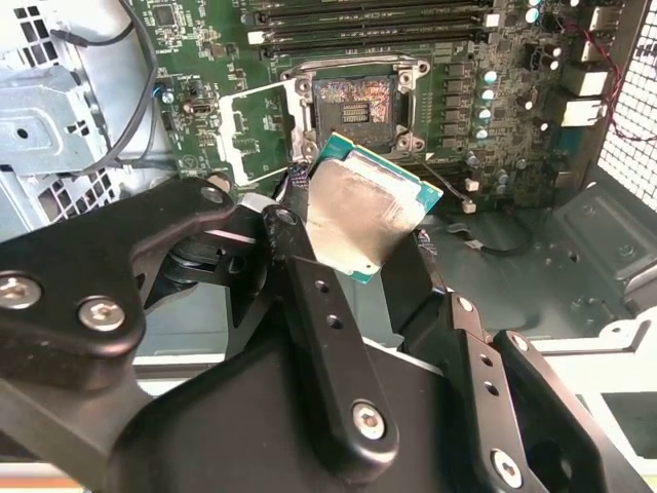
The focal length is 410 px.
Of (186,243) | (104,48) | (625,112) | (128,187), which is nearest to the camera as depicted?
(186,243)

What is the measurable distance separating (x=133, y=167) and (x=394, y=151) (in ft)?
0.707

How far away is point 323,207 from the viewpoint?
143mm

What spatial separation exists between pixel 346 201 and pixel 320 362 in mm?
82

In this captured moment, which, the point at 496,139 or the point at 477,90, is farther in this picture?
the point at 496,139

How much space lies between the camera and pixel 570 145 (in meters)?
0.299

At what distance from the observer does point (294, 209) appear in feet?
0.402

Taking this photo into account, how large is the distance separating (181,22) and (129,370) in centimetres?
26.7

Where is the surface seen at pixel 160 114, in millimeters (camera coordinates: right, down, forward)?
(-122, -96, 297)

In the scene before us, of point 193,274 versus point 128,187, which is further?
point 128,187

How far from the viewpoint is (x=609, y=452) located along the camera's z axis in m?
0.084

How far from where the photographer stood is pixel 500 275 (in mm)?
284

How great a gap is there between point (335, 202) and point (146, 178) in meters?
0.264

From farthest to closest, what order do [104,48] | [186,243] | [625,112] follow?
1. [104,48]
2. [625,112]
3. [186,243]

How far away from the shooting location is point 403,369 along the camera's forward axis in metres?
0.086

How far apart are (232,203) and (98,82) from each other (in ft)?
0.867

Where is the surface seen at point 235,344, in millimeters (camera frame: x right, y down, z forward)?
(-23, 25, 101)

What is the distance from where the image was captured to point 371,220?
0.145 m

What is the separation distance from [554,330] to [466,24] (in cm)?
19.8

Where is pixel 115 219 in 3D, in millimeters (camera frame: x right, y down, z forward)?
(-41, -5, 79)

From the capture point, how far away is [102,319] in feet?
0.196

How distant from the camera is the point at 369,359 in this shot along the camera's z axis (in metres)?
0.074

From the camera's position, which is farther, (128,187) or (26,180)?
(128,187)
